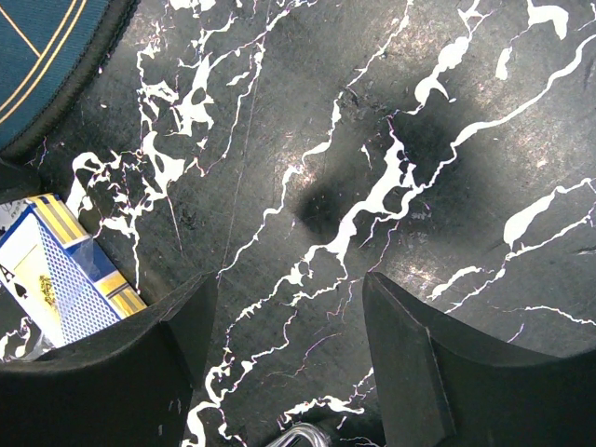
Can you tell how far the point at (257, 76) is from the camera?
18.6 centimetres.
Can you tell how far the point at (400, 189) is from the camera?
18.3 centimetres.
Can you tell how far the point at (168, 67) is from the camera?
19.7 centimetres.
Can you tell how far the point at (275, 248) is from the camera?
21.0 centimetres.
Can you tell how far the point at (69, 126) is from the camera?
22.5 centimetres.
Can you tell how far the point at (367, 123) is from the camera?
17.8 centimetres.
The point at (275, 248) to the point at (168, 67), how far?
10.4 centimetres.
